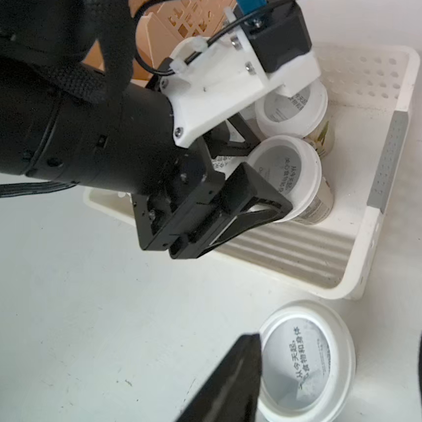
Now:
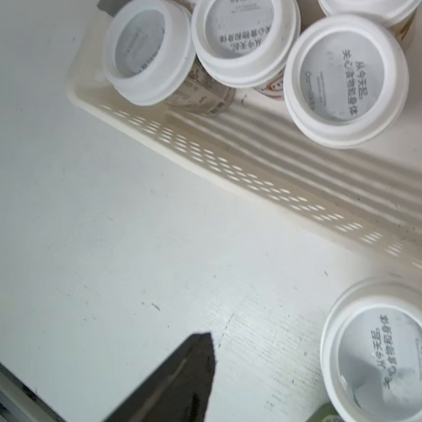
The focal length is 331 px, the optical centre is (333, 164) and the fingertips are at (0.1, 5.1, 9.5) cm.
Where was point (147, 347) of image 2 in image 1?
out of view
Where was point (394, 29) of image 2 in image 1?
[310, 138]
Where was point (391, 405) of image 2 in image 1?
[302, 400]
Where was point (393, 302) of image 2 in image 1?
[299, 312]
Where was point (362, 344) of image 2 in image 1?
[284, 359]
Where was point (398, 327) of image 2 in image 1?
[306, 334]
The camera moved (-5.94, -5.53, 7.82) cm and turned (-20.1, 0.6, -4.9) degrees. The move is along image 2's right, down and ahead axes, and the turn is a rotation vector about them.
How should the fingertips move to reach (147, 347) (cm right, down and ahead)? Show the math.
Match in image 1: out of view, so can't triangulate
Depth by eye ≈ 27.8 cm
Right of the camera ≈ -15.6 cm
Down from the camera ≈ 14.3 cm
Offset = (right, down, depth) - fingertips = (-15.6, 14.3, 27.8) - (0.1, 5.1, 9.5) = (-15.7, 9.2, 18.3) cm
Would closing now pinch that exact spot? no
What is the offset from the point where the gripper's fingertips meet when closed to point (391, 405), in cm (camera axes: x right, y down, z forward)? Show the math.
Match in image 1: (302, 400)
Lens distortion: small
Without the rotation = (302, 400) rotated by (20.1, -0.6, 4.9) degrees = (291, 252)
Parallax in y = 252 - 405 = -153 px
Pixels from centre = 252 - 164 = 88 px
Depth = (focal length · move down - pixels from centre · move ahead) / parallax = (331 · (-5.53) - 88 · 7.82) / (-153) = (-1830.43 - 688.16) / (-153) = -2518.59 / (-153) = 16.5 cm
Right of the camera ≈ 2.9 cm
Down from the camera ≈ 11.2 cm
Offset = (right, down, depth) - fingertips = (2.9, 11.2, 16.5) - (0.1, 5.1, 9.5) = (2.8, 6.1, 7.0) cm
Would closing now pinch that exact spot? no
